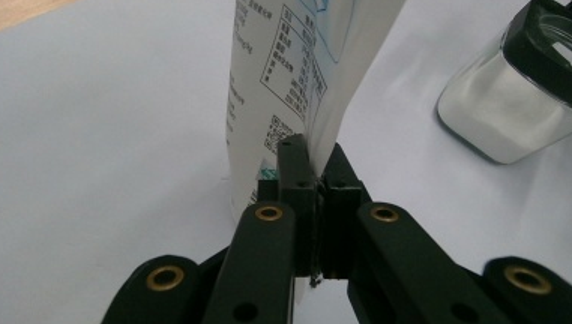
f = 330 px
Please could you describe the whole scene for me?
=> A black two-jawed gripper with brass-coloured fittings reaches in from the bottom, with its jaws at a white packet printed with dark text. To the right is a clear container with a black lid and something white inside. Both rest on a pale surface, and a bit of tan shows in the top left corner.
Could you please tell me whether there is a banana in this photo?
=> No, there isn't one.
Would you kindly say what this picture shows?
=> A black gripper is at a white printed packet on a pale surface, with a dark-lidded clear container of white contents nearby.
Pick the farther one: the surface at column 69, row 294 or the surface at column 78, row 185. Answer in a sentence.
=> It's the surface at column 78, row 185.
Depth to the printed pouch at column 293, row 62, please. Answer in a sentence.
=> I'd estimate 10.9 centimetres.
